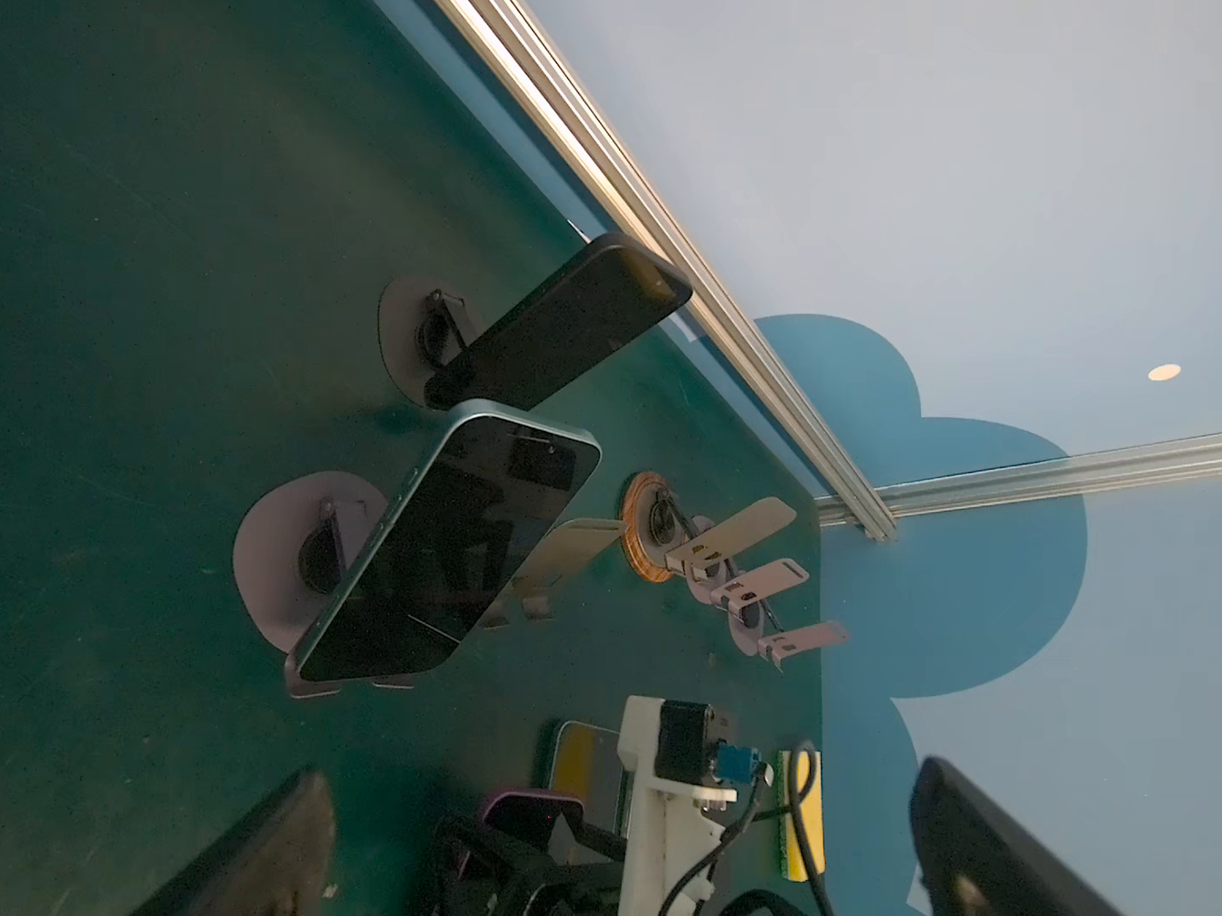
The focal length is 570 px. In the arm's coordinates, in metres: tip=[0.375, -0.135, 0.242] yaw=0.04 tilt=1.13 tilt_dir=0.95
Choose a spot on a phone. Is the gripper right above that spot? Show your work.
Phone: at (505, 469)
Going straight down, the gripper lands at: (152, 727)
Offset right in the picture: about 0.050 m
Offset up in the picture: about 0.082 m
Picture right, in the arm's axes = (cos(yaw), sin(yaw)) = (cos(0.04), sin(0.04)) = (0.999, 0.040)
Picture up, in the arm's axes = (-sin(yaw), cos(yaw)) = (-0.040, 0.999)
Move = offset right * picture right + offset up * picture up = 0.050 * (0.999, 0.040) + 0.082 * (-0.040, 0.999) = (0.047, 0.084) m
New position = tip + move = (0.375, -0.135) + (0.047, 0.084) = (0.422, -0.051) m
Length of the move = sqrt(0.047^2 + 0.084^2) = 0.096 m
Lined up (within 0.02 m)? 0.096 >= 0.02, so no
